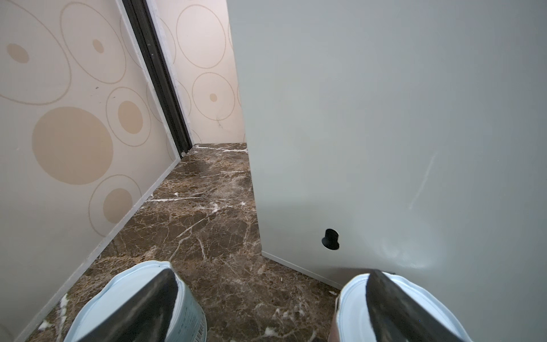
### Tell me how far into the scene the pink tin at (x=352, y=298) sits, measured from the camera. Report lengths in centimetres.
It's about 13.1 cm away.

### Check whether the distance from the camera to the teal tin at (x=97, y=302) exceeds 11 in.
no

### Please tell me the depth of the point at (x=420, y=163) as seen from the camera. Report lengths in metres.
It's roughly 0.101 m from the lens.

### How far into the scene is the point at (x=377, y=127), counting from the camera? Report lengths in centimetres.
About 10.2 cm.

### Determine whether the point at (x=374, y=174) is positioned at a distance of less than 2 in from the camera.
no

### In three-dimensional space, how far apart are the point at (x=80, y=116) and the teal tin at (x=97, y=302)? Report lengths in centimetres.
That's roughly 27.0 cm.

